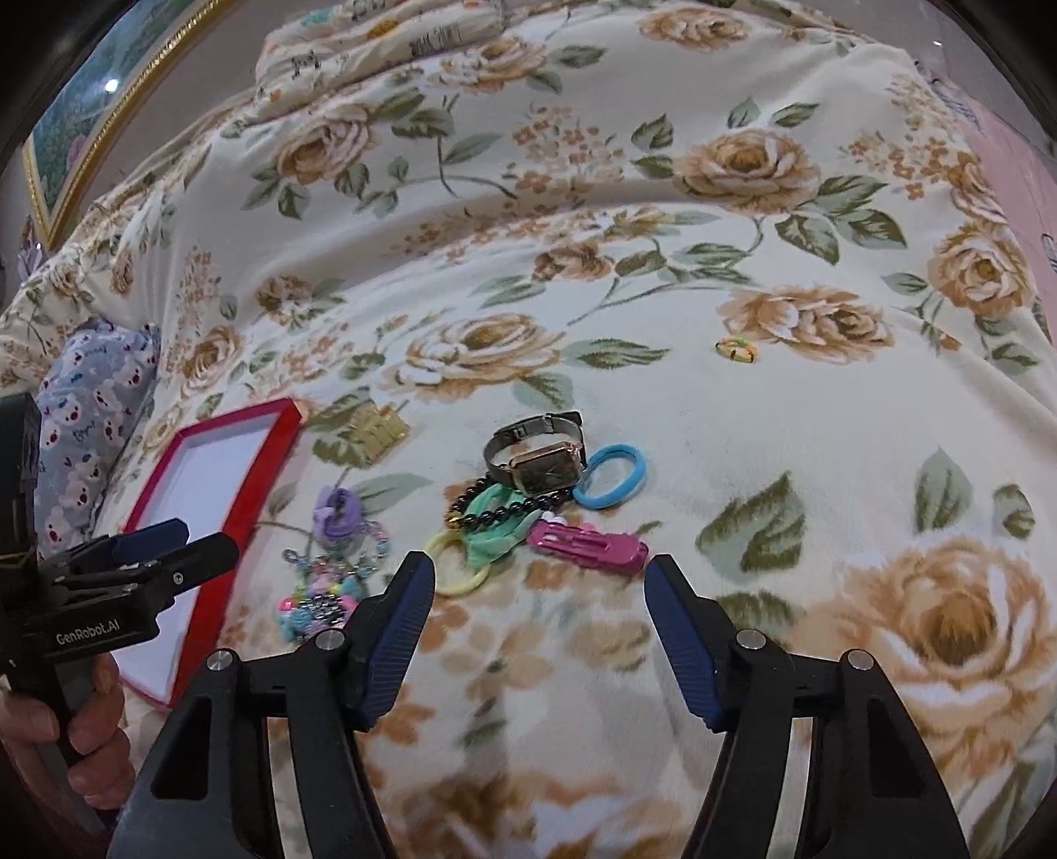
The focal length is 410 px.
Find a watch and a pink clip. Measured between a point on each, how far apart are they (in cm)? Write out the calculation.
Watch: pixel (555, 466), depth ≈ 20.7 cm
Pink clip: pixel (618, 553), depth ≈ 17.0 cm
Gap in the image plane ≈ 4.5 cm
Depth gap = 20.7 - 17.0 = 3.7 cm
Distance = √(gap in the image plane² + depth gap²) = √(4.5² + 3.7²) = 5.8 cm
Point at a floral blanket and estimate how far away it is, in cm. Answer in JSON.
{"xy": [475, 216], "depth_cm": 46.0}
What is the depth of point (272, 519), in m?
0.26
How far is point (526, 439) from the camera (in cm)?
24.8
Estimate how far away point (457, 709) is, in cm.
14.4
